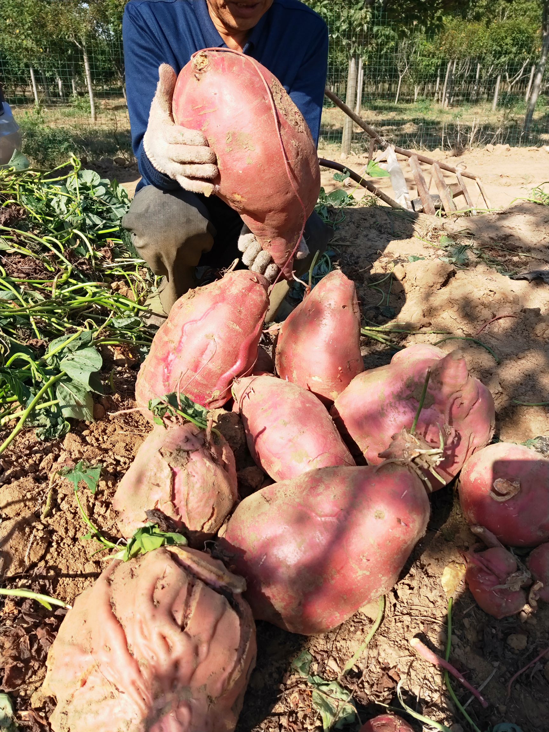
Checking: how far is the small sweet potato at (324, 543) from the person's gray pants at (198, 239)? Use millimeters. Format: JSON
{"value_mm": 631}

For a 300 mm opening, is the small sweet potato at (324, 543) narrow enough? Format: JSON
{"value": true}

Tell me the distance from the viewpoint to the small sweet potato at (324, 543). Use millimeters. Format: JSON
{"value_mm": 702}

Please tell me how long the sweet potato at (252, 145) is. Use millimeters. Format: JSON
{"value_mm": 331}

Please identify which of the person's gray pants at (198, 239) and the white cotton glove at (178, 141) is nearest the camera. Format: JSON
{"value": "white cotton glove"}

